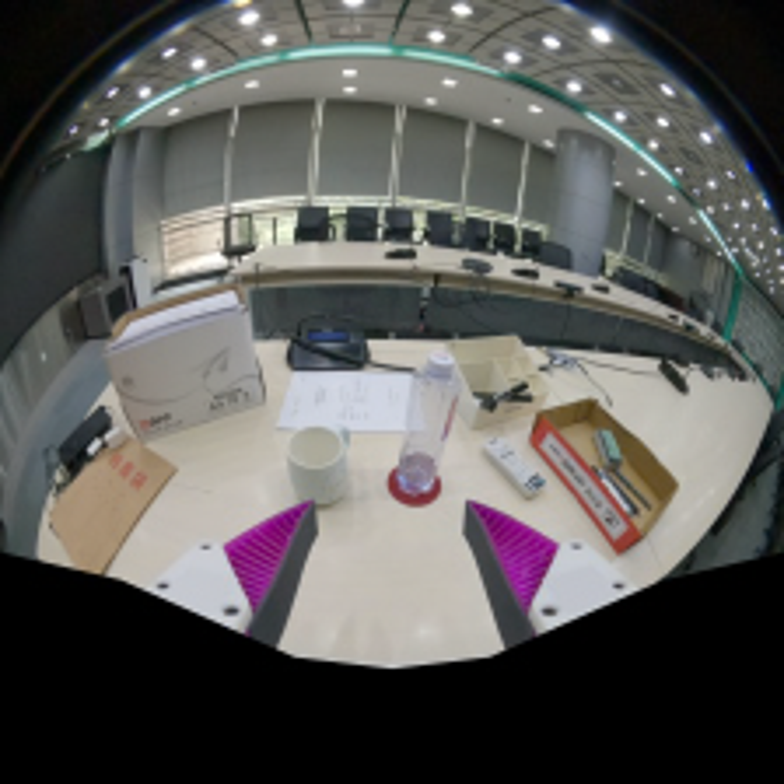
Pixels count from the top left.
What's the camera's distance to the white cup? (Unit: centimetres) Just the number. 39.0
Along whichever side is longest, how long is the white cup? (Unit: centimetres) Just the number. 10.9
